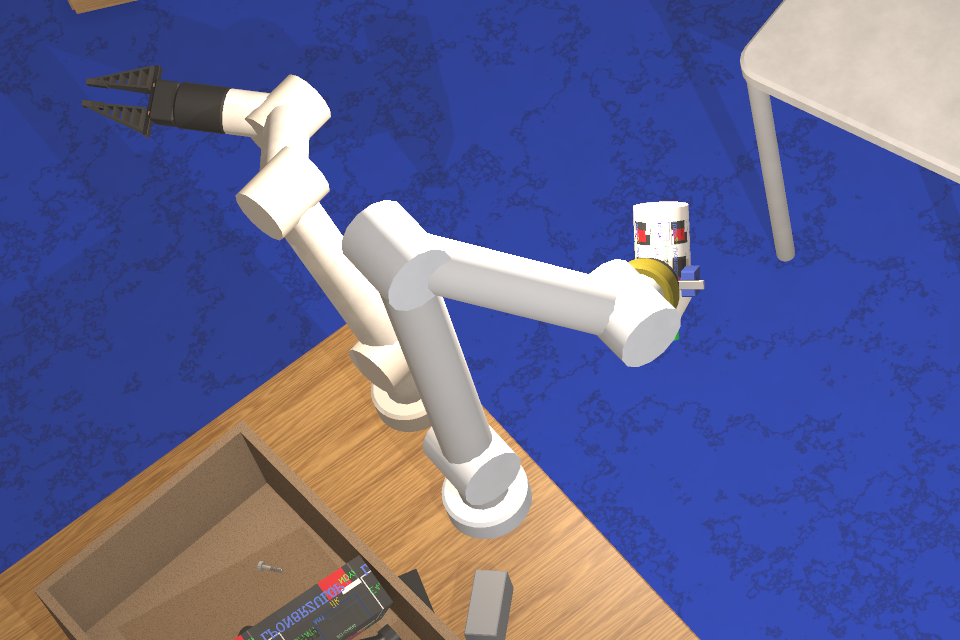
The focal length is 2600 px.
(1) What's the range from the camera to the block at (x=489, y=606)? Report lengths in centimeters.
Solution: ~285 centimeters.
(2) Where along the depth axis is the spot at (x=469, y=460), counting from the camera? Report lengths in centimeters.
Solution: ~283 centimeters.
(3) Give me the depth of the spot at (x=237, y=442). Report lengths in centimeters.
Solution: ~295 centimeters.
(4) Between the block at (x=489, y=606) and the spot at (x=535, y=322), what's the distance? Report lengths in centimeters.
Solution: ~114 centimeters.
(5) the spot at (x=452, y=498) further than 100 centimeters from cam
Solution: Yes.
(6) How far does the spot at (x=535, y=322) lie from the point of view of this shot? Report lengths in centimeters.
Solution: ~394 centimeters.
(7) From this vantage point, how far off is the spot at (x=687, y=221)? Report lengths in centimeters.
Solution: ~286 centimeters.
